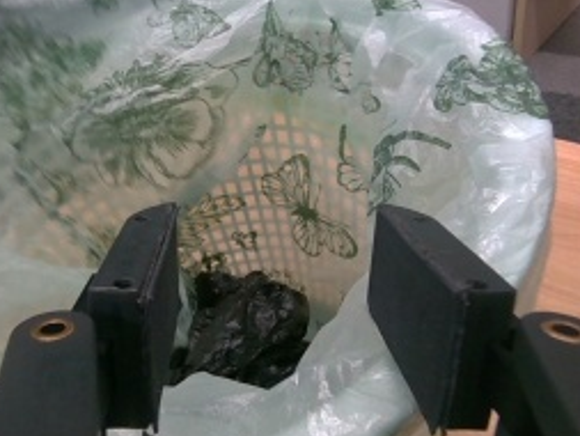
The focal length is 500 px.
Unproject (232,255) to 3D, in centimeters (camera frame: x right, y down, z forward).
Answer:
(-4.3, 2.8, 36.2)

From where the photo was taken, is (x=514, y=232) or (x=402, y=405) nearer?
(x=402, y=405)

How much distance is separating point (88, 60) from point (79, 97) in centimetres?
2.2

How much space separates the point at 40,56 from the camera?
269 millimetres

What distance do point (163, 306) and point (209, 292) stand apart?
0.941 ft

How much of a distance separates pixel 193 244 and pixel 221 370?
9.0cm

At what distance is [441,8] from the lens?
220 mm

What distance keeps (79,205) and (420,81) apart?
20.6 centimetres

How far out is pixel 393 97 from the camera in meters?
0.228

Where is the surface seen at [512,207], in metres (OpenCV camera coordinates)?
(0.060, -0.003, 0.144)

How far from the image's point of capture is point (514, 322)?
0.073 m

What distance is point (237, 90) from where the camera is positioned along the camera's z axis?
28.5 cm

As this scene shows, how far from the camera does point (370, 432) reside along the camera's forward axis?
0.091m

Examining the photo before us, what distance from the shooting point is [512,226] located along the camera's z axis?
13.1 cm

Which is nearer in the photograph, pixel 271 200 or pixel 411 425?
pixel 411 425

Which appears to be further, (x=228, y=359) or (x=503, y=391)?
(x=228, y=359)

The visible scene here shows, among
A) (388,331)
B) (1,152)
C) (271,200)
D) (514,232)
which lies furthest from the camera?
(271,200)

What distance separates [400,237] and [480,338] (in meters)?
0.023

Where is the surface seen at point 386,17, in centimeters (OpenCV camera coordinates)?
(4.3, -9.2, 23.2)

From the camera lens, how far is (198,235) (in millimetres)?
352

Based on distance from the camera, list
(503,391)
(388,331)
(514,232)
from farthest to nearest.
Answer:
(514,232), (388,331), (503,391)

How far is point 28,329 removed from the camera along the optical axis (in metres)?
0.064
